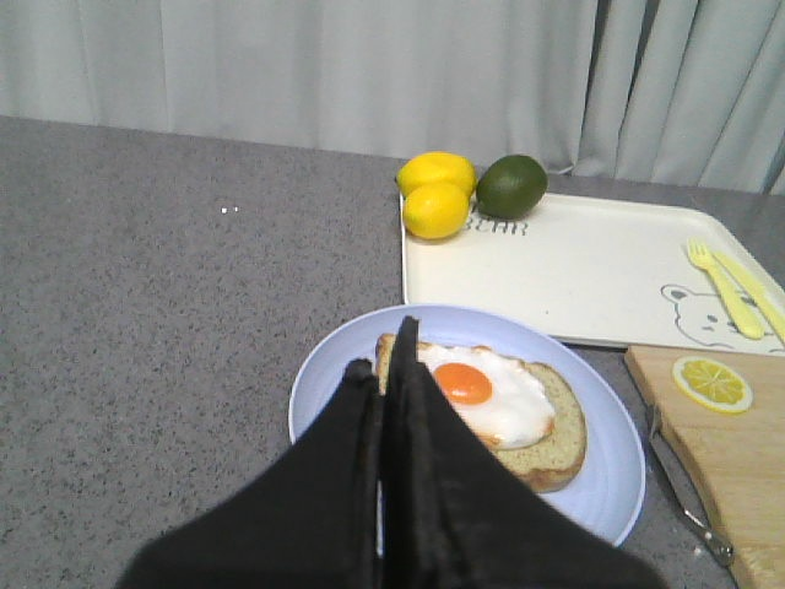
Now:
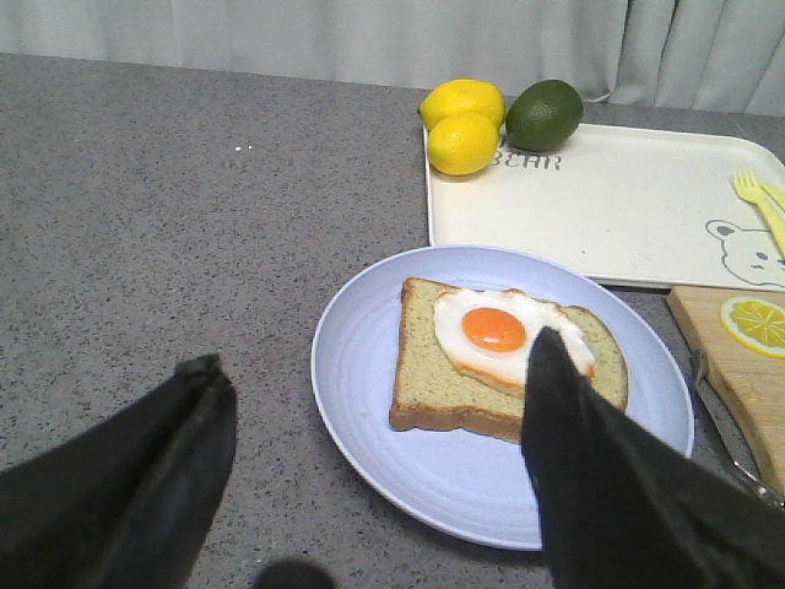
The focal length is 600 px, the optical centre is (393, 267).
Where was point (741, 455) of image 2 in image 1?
[692, 505]
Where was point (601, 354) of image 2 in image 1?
[561, 407]
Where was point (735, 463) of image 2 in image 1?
[686, 512]
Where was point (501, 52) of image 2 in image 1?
[472, 126]
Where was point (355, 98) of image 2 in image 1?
[336, 165]
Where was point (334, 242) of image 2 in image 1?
[313, 299]
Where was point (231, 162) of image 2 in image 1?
[217, 223]
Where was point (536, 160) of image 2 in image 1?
[504, 226]
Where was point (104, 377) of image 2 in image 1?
[89, 425]
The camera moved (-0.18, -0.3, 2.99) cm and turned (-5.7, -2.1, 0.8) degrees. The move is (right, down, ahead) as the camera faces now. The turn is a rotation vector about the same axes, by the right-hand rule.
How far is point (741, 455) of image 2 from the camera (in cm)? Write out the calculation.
Same point in image 1: (692, 505)
Lens distortion: small
Corrected for the turn = (692, 505) rotated by (5.7, 2.1, -0.8) degrees = (712, 438)
Disparity in x = 712 - 741 = -29 px
Pixels from centre = 712 - 393 = 319 px
Depth = (focal length * move right - pixels from centre * move ahead) / disparity = (600 * (-0.18) - 319 * 2.99) / (-29) = (-108 - 953.81) / (-29) = -1061.81 / (-29) = 36.6 cm
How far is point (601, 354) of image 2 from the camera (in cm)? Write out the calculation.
Same point in image 1: (561, 407)
Lens distortion: small
Corrected for the turn = (561, 407) rotated by (5.7, 2.1, -0.8) degrees = (583, 344)
Disparity in x = 583 - 601 = -18 px
Pixels from centre = 583 - 393 = 190 px
Depth = (focal length * move right - pixels from centre * move ahead) / disparity = (600 * (-0.18) - 190 * 2.99) / (-18) = (-108 - 568.1) / (-18) = -676.1 / (-18) = 37.6 cm
